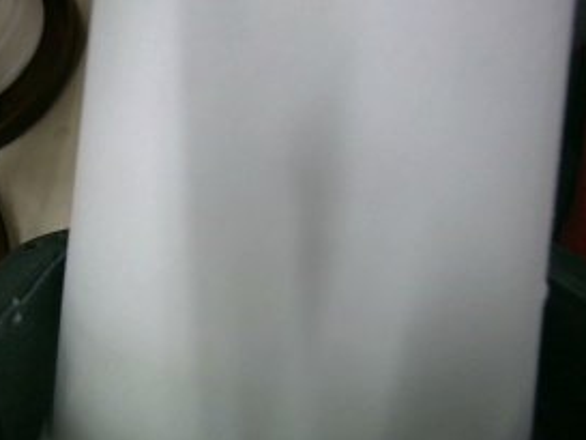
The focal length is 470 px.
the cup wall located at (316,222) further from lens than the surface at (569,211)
No
